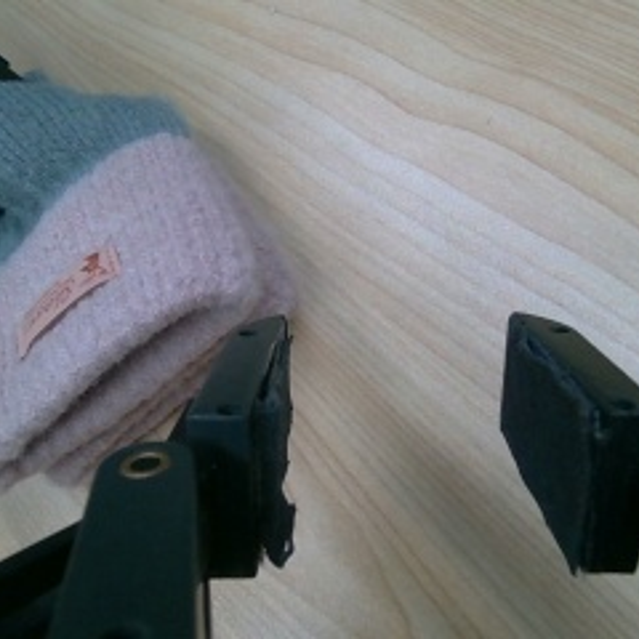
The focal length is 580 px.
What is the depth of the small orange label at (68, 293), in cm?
13.1
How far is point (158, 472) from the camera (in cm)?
6.5
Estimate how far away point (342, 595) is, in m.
0.130
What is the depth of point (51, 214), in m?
0.144
